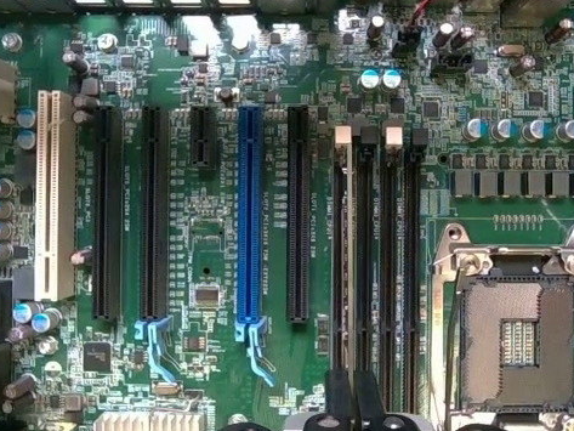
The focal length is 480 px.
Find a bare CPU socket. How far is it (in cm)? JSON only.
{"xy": [519, 335], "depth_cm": 20.5}
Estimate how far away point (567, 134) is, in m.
0.200
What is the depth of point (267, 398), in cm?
20.6
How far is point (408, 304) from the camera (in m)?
0.205
